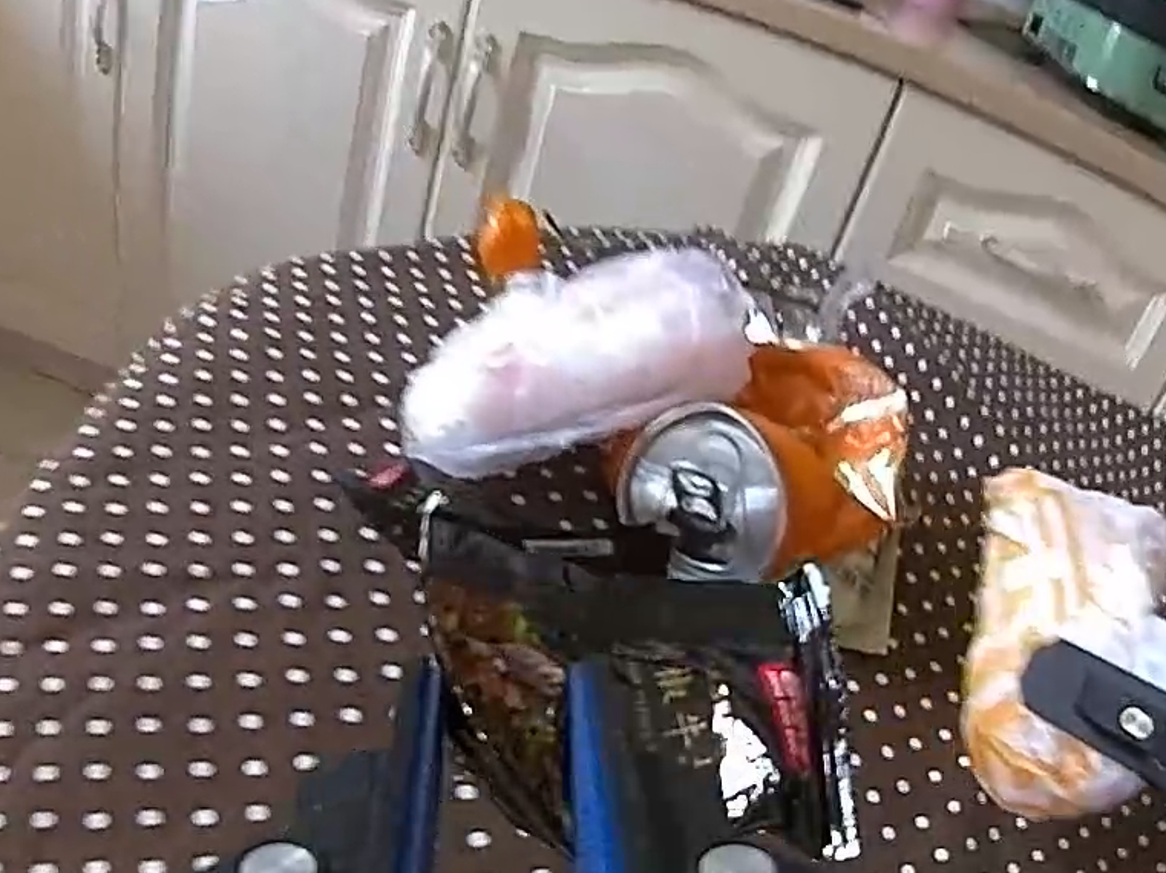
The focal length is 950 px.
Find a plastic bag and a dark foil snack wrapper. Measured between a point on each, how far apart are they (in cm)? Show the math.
Plastic bag: pixel (586, 357), depth ~ 27.4 cm
Dark foil snack wrapper: pixel (731, 682), depth ~ 14.0 cm
Gap in the image plane ~ 6.3 cm
Depth gap = 27.4 - 14.0 = 13.4 cm
Distance = sqrt(gap in the image plane**2 + depth gap**2) = sqrt(6.3**2 + 13.4**2) = 14.8 cm
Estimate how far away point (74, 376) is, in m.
1.32
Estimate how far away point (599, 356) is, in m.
0.28
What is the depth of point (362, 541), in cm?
26.5
